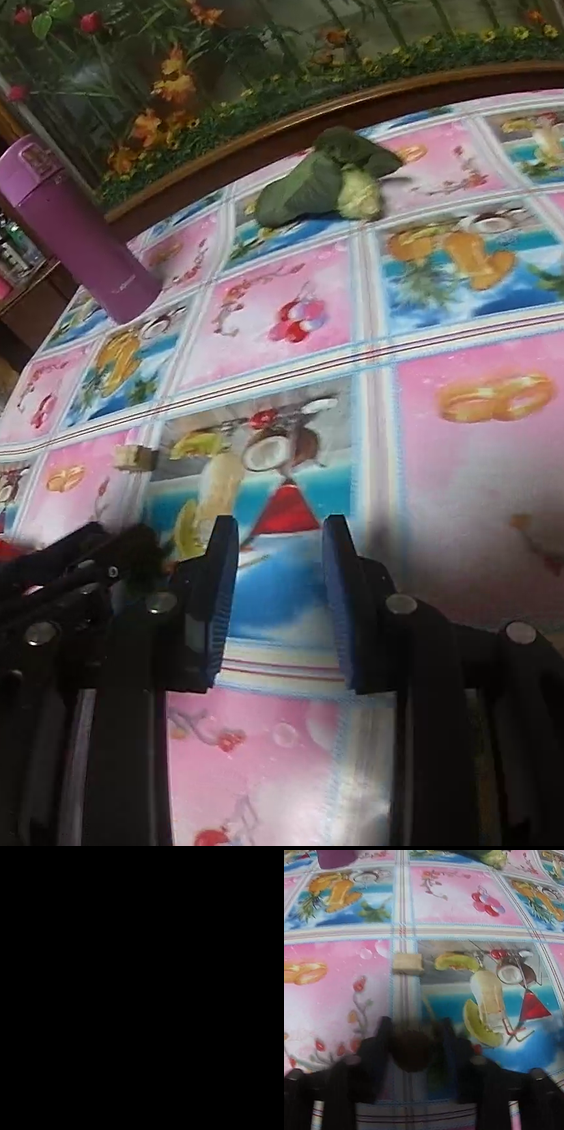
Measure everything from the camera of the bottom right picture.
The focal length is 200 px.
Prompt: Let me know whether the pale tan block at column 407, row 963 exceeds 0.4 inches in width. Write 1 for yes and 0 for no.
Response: 1

